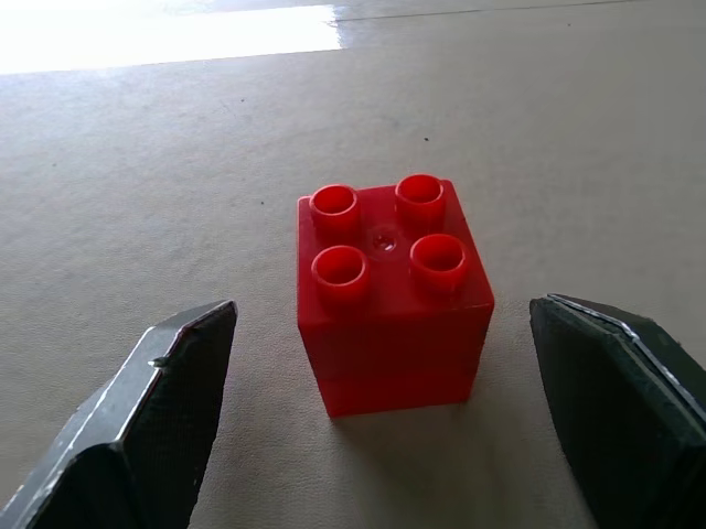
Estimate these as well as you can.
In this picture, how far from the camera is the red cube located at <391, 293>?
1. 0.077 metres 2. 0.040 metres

1

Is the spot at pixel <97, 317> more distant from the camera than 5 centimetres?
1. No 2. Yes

2

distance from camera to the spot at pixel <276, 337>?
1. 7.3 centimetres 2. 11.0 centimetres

2

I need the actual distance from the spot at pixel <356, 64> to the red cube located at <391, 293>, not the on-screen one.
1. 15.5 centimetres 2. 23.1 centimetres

1

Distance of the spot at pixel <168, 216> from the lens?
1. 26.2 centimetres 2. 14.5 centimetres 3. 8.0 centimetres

2

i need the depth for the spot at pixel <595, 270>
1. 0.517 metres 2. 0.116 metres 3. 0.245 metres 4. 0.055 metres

2

